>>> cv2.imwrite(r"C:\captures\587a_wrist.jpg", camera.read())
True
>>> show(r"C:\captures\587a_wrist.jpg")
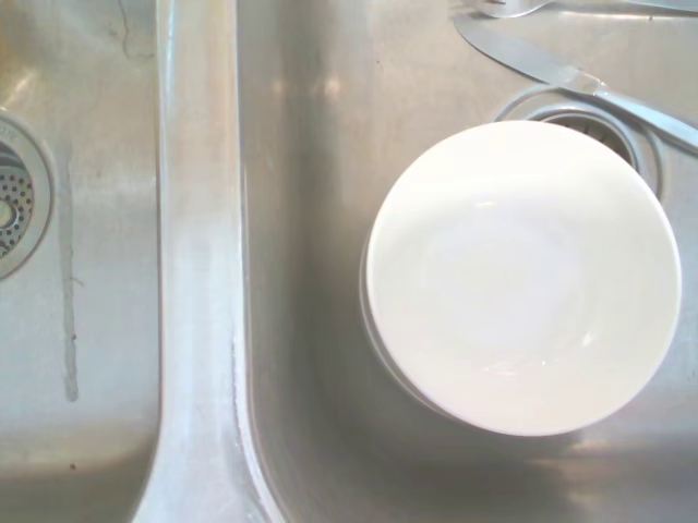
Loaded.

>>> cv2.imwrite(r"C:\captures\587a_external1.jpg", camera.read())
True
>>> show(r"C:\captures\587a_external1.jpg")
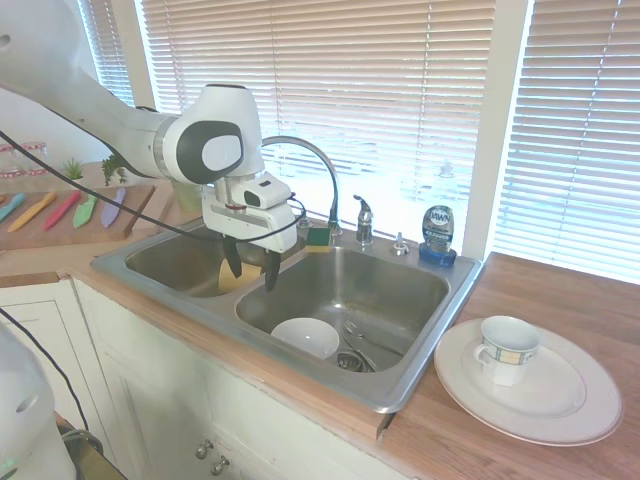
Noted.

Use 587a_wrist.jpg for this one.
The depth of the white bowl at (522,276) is 33.6 cm.
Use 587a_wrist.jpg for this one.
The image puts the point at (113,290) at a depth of 42.7 cm.
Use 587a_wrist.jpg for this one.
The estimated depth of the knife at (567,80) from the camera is 43.6 cm.
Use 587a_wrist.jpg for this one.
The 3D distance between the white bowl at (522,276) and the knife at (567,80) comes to 17.2 cm.
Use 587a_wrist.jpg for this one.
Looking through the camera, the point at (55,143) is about 43.3 cm away.
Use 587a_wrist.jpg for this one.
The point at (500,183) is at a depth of 33.0 cm.
